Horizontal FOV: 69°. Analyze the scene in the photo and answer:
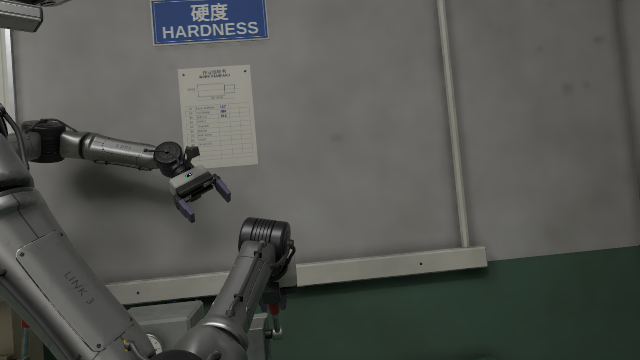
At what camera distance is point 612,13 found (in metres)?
1.485

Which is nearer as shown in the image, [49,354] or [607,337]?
[49,354]

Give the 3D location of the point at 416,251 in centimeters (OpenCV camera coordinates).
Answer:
(28.9, 21.4, 139.7)

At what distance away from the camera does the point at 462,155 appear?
1.423m

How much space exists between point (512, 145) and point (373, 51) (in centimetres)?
51.7

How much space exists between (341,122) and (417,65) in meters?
0.295

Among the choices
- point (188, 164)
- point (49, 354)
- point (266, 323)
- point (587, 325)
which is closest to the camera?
point (266, 323)

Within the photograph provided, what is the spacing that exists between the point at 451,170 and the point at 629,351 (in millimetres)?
783

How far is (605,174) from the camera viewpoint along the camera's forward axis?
1.457 m

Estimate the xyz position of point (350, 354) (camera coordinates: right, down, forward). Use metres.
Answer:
(0.089, 0.511, 1.363)

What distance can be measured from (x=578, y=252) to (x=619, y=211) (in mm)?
188

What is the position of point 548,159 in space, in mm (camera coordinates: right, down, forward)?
(709, -64, 1444)

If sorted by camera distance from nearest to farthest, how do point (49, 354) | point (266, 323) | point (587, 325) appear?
point (266, 323)
point (49, 354)
point (587, 325)

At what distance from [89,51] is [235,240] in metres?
0.691

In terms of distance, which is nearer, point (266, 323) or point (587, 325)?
point (266, 323)

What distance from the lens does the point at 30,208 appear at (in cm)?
47.4

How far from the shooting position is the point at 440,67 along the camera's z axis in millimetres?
1431

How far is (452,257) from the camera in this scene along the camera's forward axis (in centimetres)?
135.9

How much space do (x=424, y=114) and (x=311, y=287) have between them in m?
0.621

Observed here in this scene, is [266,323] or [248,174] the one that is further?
[248,174]

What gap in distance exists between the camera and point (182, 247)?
1.342m

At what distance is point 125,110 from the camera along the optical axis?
134.8cm

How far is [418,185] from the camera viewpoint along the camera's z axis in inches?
55.40
